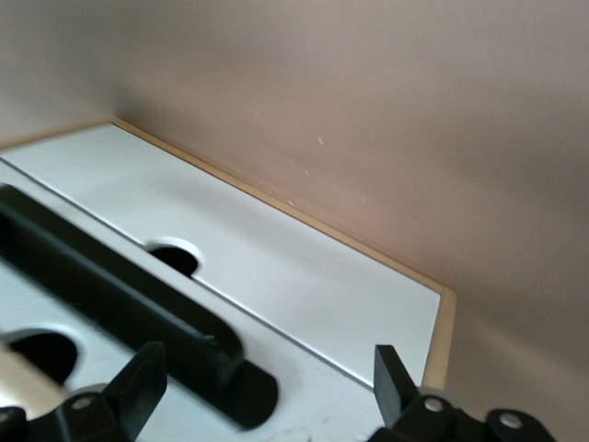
Report the depth value at the point at (231, 123). Report lengths in metres.
0.283 metres
What is the depth value of the handle at (120, 285)? Report lengths in metres.
0.167 metres
Between the point at (417, 261) and the point at (167, 269), which is at greater depth?
The point at (417, 261)
